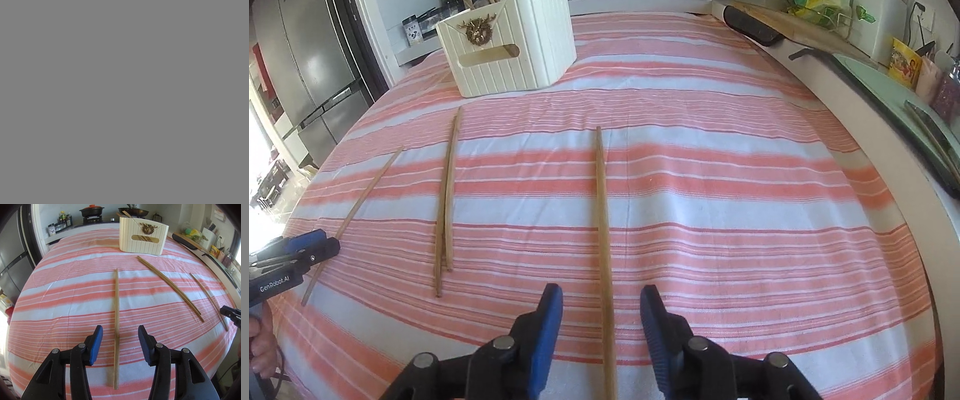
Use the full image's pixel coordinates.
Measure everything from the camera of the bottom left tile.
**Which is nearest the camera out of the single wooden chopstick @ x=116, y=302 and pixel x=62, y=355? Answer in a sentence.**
That would be pixel x=62, y=355.

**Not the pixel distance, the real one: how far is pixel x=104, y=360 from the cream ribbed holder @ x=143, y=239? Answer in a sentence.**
I get 32.8 centimeters.

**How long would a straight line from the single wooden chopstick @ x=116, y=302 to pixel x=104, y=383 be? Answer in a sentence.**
I'd say 13.0 centimeters.

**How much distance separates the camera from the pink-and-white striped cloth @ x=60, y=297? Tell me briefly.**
Depth: 16.3 centimeters.

